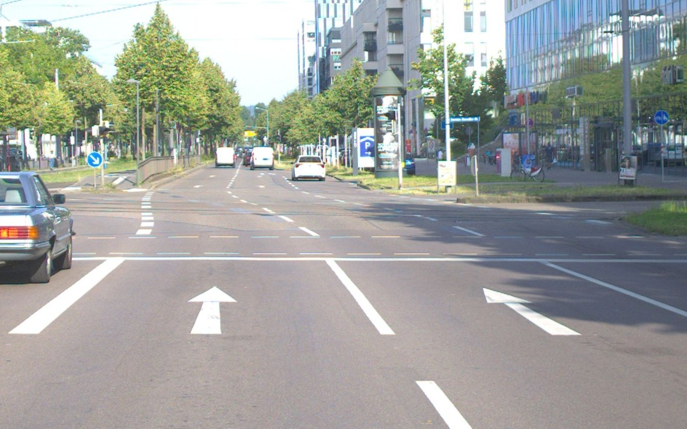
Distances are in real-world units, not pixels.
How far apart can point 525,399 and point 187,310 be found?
20.9ft

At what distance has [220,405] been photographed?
10.6 m

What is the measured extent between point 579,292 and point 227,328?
5592 millimetres

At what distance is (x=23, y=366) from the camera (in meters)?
12.5

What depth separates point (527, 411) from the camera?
10522mm

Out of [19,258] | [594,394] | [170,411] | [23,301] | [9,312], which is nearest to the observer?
[170,411]

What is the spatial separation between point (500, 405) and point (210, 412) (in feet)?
5.98

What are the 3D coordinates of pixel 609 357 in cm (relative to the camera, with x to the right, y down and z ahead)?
(203, 108, 1343)

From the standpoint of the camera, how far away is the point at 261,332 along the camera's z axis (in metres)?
14.9

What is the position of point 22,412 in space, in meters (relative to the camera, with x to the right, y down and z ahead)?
(-1.89, 1.16, 10.26)

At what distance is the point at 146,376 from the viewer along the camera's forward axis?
12018 millimetres

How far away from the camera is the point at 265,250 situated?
88.2 feet

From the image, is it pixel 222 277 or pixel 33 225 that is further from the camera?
pixel 222 277

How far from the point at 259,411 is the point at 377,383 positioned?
54.3 inches

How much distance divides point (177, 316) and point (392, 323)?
209cm

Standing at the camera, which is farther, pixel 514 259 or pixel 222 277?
pixel 514 259

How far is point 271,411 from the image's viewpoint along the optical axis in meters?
10.4

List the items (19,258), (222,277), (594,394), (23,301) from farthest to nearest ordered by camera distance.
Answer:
(222,277) > (19,258) > (23,301) > (594,394)

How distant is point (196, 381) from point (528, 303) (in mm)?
6869

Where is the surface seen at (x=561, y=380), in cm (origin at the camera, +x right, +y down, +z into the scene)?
(148, 112, 1195)

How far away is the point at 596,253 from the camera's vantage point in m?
26.6

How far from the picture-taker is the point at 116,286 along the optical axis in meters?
19.4
